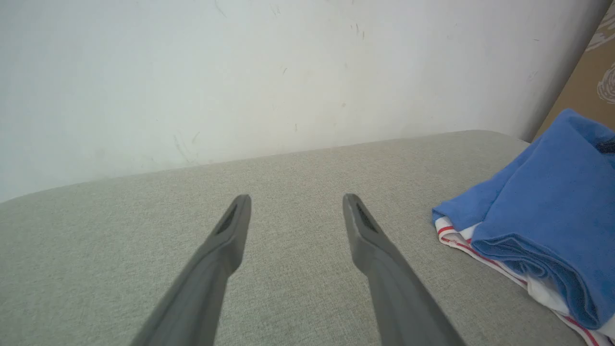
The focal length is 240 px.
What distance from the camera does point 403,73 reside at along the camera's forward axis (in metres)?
0.612

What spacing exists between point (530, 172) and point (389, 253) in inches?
10.99

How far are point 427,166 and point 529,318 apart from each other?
9.33 inches

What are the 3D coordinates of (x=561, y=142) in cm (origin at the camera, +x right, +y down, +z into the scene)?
(27.5, -2.6, 24.3)

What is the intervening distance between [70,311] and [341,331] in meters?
0.214

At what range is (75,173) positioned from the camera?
46.7 cm

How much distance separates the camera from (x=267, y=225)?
0.260 metres

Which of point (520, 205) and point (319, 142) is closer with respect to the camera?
point (520, 205)

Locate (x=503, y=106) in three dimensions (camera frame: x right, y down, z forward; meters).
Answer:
(0.701, -0.209, 0.820)

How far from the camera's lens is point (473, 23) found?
606 millimetres

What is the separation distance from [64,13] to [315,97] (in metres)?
0.458

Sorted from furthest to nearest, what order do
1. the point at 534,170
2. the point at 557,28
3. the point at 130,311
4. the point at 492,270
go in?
the point at 557,28 → the point at 534,170 → the point at 492,270 → the point at 130,311

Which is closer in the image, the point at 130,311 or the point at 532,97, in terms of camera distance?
the point at 130,311

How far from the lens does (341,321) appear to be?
17.7 centimetres

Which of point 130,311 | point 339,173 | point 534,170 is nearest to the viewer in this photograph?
point 130,311

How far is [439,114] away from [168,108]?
0.736 meters

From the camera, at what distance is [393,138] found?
2.337ft

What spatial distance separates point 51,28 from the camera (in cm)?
34.8

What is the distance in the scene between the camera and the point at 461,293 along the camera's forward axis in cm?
20.0

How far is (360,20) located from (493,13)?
1.354 ft

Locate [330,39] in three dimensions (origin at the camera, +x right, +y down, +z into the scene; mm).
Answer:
(52, -270, 504)

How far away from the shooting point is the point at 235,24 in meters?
0.432

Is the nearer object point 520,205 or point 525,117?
point 520,205
